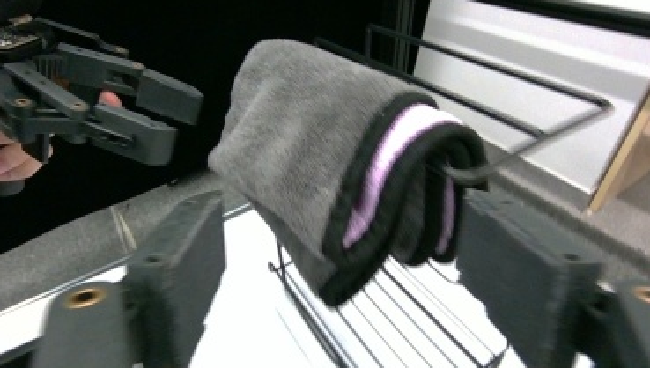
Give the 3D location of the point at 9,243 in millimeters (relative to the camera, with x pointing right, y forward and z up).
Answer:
(-1079, 1253, -205)

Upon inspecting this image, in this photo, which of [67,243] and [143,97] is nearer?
[143,97]

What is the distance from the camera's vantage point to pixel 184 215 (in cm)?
8.5

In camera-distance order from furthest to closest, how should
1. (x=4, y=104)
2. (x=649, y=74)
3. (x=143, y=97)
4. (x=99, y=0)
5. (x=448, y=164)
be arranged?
1. (x=649, y=74)
2. (x=99, y=0)
3. (x=143, y=97)
4. (x=4, y=104)
5. (x=448, y=164)

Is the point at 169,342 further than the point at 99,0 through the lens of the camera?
No

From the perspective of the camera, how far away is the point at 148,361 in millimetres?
68

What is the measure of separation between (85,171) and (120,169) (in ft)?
0.350

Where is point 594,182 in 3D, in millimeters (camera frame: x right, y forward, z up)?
(915, 1332, 6)

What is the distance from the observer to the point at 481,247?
91 mm

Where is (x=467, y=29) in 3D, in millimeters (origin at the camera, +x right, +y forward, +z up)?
(547, 1498, 596)

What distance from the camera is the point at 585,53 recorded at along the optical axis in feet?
3.944

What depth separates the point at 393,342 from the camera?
1.235 feet

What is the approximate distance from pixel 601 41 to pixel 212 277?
4.684ft

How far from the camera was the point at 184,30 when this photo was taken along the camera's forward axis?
1141 mm

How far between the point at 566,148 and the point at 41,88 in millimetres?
1535

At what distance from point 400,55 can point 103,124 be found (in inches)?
54.05

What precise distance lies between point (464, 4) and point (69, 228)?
1.781 m

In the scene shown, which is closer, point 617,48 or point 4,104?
point 4,104

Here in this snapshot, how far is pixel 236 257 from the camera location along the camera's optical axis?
1.537 feet

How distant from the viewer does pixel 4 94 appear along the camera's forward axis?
0.180m

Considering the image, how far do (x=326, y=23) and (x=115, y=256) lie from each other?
116.1 centimetres

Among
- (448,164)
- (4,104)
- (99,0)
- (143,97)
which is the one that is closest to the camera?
(448,164)

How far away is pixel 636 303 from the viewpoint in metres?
0.064
